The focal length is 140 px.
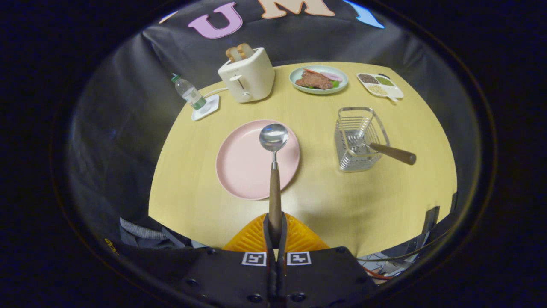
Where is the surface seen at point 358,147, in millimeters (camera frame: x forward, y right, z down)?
(273, 181, -32)

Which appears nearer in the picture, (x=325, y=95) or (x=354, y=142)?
(x=354, y=142)

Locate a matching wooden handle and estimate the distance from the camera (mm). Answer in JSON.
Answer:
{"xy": [392, 153], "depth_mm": 126}

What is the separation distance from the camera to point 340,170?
27.2cm

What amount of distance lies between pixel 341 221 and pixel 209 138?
45.4 cm

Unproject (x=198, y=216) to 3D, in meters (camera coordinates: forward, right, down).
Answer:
(0.304, -0.209, 0.173)

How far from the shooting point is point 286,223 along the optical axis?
0.113 meters

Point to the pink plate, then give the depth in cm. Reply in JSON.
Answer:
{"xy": [239, 167], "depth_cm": 33.4}

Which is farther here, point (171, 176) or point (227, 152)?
point (171, 176)

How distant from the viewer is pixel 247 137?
1.201 feet

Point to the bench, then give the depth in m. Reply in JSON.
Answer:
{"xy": [324, 201], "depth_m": 0.251}

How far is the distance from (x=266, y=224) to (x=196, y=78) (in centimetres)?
102.8

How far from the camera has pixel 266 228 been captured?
0.106 meters

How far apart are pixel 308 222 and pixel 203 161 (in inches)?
13.60

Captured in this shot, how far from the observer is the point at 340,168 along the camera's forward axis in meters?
0.264

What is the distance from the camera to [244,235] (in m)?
0.095

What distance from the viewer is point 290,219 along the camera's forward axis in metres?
0.125

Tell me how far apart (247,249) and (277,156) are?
25.8 cm

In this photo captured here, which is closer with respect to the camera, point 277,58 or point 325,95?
point 325,95

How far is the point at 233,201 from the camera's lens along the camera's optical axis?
30.1 cm
